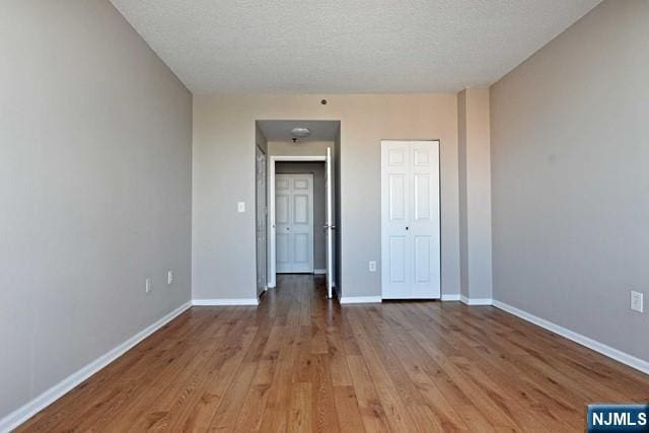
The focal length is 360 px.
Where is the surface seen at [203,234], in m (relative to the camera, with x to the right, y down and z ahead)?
(-1.39, 0.21, 4.18)

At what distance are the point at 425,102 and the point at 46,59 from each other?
143 inches

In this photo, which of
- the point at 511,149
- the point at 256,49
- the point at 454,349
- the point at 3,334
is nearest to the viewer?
the point at 3,334

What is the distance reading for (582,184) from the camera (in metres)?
2.72

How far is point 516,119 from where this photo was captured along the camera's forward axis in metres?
3.58

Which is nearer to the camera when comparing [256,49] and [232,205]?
[256,49]

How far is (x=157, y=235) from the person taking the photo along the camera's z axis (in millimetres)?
3215

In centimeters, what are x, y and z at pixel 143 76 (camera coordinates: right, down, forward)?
(-149, -115, 299)

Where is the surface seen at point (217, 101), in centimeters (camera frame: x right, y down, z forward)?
(-125, -134, 423)

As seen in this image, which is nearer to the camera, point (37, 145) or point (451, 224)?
point (37, 145)

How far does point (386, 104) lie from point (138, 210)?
115 inches

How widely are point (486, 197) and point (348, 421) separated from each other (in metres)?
3.20

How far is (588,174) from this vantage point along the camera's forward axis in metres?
2.66

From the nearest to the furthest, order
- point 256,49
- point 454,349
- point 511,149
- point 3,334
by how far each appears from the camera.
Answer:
point 3,334
point 454,349
point 256,49
point 511,149

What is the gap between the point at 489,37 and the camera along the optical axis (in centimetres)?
297

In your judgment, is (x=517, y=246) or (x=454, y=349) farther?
(x=517, y=246)

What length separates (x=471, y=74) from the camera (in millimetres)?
3727

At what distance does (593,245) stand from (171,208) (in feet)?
11.7

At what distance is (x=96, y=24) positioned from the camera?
7.63ft

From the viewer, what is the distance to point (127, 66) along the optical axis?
271 centimetres

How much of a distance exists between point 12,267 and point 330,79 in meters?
3.09

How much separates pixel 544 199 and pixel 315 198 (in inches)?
173

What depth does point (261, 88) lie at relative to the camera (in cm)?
404
